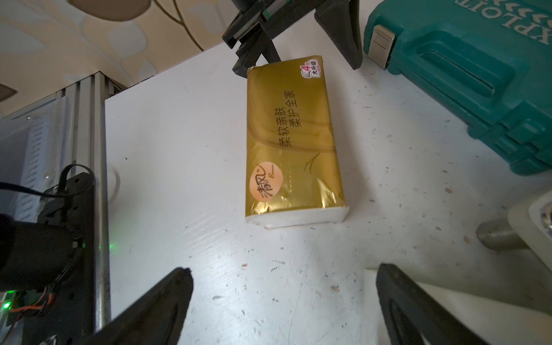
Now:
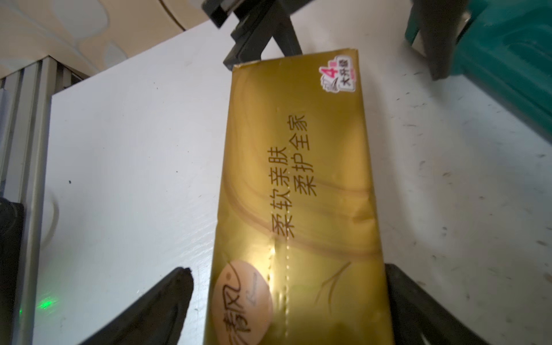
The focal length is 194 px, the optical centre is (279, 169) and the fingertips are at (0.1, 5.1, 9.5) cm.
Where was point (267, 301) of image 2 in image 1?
[279, 175]
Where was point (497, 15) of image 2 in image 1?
[408, 35]
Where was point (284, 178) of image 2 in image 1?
[284, 121]
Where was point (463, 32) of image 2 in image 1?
[393, 46]
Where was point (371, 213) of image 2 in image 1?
[330, 133]
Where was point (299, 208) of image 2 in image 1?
[293, 133]
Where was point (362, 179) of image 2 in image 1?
[325, 118]
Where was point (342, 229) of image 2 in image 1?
[315, 140]
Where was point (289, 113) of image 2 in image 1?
[284, 90]
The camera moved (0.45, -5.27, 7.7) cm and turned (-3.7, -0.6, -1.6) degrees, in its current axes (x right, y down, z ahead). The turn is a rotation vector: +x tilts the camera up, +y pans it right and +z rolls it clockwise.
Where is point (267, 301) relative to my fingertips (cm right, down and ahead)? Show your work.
In image 1: (279, 175)
Lens distortion: small
Without the rotation = (279, 175) rotated by (3.7, 0.6, 1.6) degrees = (281, 162)
Disparity in y = 162 − 301 = -139 px
Pixels from centre = 162 − 169 = -7 px
Depth = (focal length × move down − pixels from centre × move ahead) ÷ disparity = (194 × (-5.27) − (-7) × 7.7) ÷ (-139) = (-1022.38 − (-53.9)) ÷ (-139) = -968.48 ÷ (-139) = 7.0 cm
Right of the camera ≈ -0.4 cm
Down from the camera ≈ 4.4 cm
From the fingertips = (right, down, depth) − fingertips = (-0.4, 4.4, 7.0) − (0.1, 5.1, 9.5) = (-0.5, -0.7, -2.5) cm
Is that point where the fingertips would close? maybe
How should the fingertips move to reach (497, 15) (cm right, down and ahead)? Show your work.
In image 1: (408, 35)
Lens distortion: small
Without the rotation = (408, 35) rotated by (3.7, 0.6, 1.6) degrees = (421, 18)
Disparity in x = 421 − 497 = -76 px
Pixels from centre = 421 − 279 = 142 px
Depth = (focal length × move right − pixels from centre × move ahead) ÷ disparity = (194 × 0.45 − 142 × 7.7) ÷ (-76) = (87.3 − 1093.4) ÷ (-76) = -1006.1 ÷ (-76) = 13.2 cm
Right of the camera ≈ 15.0 cm
Down from the camera ≈ -9.8 cm
From the fingertips = (right, down, depth) − fingertips = (15.0, -9.8, 13.2) − (0.1, 5.1, 9.5) = (14.9, -14.9, 3.7) cm
Is that point where the fingertips would close? no
